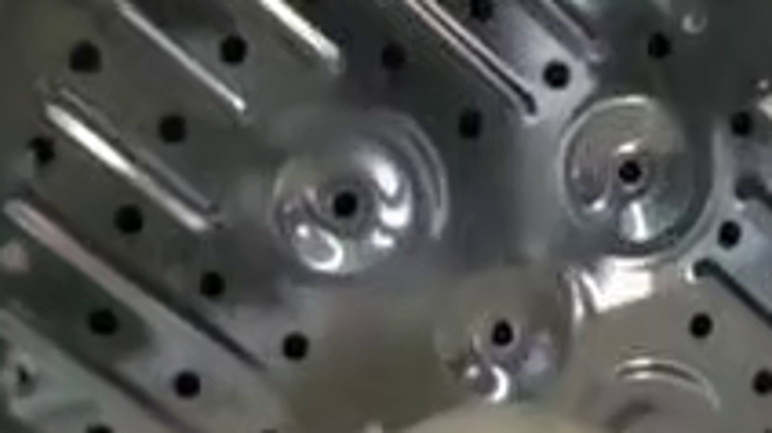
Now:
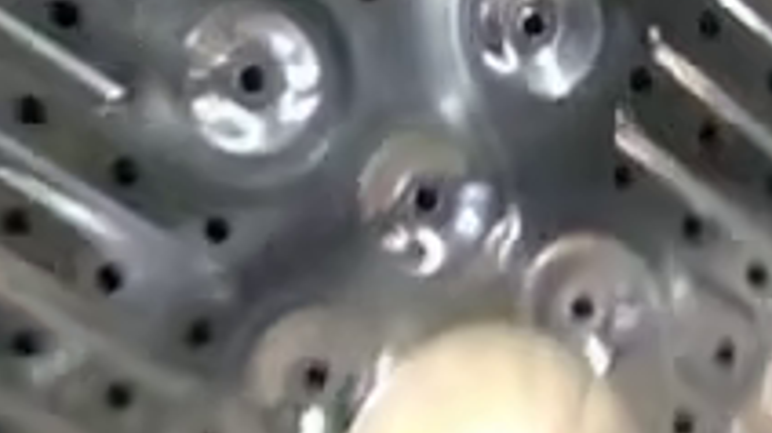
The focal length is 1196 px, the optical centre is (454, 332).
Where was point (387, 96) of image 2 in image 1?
[476, 232]
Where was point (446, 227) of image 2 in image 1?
[517, 365]
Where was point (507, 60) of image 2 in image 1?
[600, 205]
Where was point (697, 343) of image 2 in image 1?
out of view
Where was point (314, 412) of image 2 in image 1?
out of view
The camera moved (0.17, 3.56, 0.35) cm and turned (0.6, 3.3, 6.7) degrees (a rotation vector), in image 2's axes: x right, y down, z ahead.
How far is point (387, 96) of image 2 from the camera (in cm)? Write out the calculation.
Same point in image 1: (476, 232)
Lens distortion: small
Without the rotation = (476, 232) rotated by (-0.6, -3.3, -6.7) degrees = (396, 247)
Parallax in y = 247 - 96 = 151 px
Pixels from centre = 247 - 332 = -85 px
Depth = (focal length * move down - pixels from centre * move ahead) / parallax = (1196 * 3.56 - (-85) * 0.35) / 151 = (4257.76 - (-29.75)) / 151 = 4287.51 / 151 = 28.4 cm
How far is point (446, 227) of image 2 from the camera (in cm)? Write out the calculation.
Same point in image 1: (517, 365)
Lens distortion: small
Without the rotation = (517, 365) rotated by (-0.6, -3.3, -6.7) degrees = (452, 374)
Parallax in y = 374 - 227 = 147 px
Pixels from centre = 374 - 332 = 42 px
Depth = (focal length * move down - pixels from centre * move ahead) / parallax = (1196 * 3.56 - 42 * 0.35) / 147 = (4257.76 - 14.7) / 147 = 4243.06 / 147 = 28.9 cm
